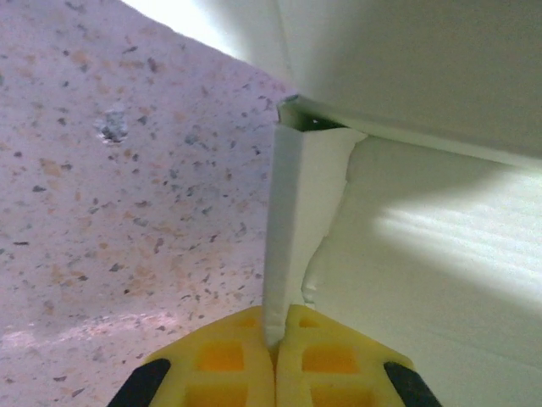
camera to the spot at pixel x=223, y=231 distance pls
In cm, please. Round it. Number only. 11
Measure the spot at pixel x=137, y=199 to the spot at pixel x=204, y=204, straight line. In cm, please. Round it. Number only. 2
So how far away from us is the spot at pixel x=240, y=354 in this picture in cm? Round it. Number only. 7
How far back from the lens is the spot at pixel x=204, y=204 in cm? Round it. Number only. 11
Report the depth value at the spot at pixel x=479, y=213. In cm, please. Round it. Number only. 11
